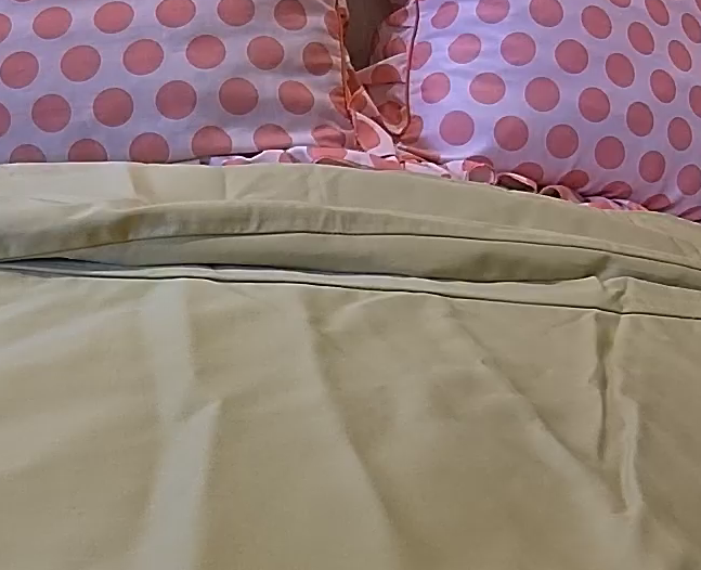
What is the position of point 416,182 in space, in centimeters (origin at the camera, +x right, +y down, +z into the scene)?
(3.8, -5.7, 37.2)

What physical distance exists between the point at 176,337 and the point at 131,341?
0.045 ft

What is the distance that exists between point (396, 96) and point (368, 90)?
2.7 centimetres

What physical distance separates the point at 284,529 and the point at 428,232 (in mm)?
179

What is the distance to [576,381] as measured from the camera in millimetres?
213

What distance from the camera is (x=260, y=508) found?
13.4cm

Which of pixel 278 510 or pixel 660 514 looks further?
pixel 660 514

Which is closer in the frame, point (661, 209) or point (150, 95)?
point (150, 95)

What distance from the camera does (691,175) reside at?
1.651ft

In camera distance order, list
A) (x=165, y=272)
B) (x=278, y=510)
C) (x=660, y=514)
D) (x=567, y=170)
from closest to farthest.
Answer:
1. (x=278, y=510)
2. (x=660, y=514)
3. (x=165, y=272)
4. (x=567, y=170)

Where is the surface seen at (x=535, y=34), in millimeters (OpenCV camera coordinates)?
(147, -191, 469)

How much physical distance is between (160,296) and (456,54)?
0.342 metres

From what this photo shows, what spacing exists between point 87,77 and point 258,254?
22.5 centimetres

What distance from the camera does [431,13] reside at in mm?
491

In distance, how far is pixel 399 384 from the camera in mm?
191

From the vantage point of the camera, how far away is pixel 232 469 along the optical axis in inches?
5.66

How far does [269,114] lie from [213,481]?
33.9 cm

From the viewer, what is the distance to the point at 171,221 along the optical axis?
0.827 feet

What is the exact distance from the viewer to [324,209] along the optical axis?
276mm

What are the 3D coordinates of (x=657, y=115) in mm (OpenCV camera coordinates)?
(249, -144, 486)

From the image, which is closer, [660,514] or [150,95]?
[660,514]

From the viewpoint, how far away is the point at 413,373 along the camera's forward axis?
0.651ft

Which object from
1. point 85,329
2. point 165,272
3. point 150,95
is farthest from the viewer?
point 150,95
